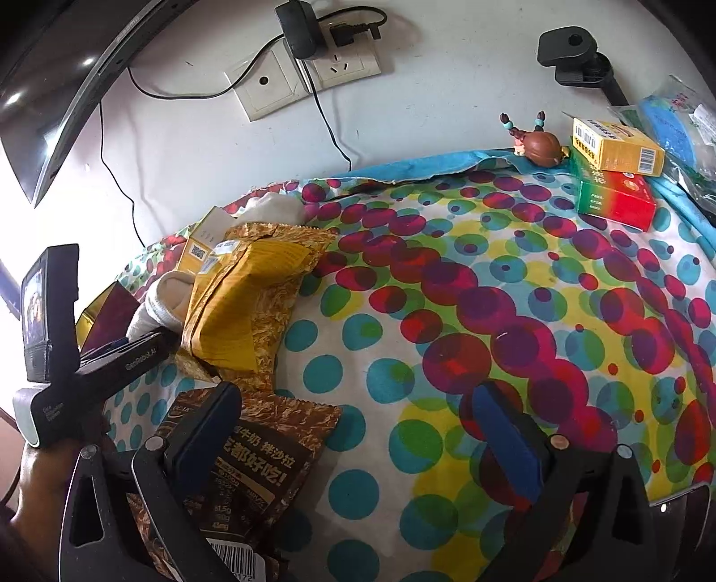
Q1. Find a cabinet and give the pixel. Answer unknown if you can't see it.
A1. unknown

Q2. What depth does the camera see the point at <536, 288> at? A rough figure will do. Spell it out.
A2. One hundred thirty-six millimetres

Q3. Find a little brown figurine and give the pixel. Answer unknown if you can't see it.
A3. <539, 146>

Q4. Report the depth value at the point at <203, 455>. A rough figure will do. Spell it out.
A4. Sixty-nine millimetres

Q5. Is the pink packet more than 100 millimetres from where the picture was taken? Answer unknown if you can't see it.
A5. unknown

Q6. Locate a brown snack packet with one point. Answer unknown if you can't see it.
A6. <251, 456>

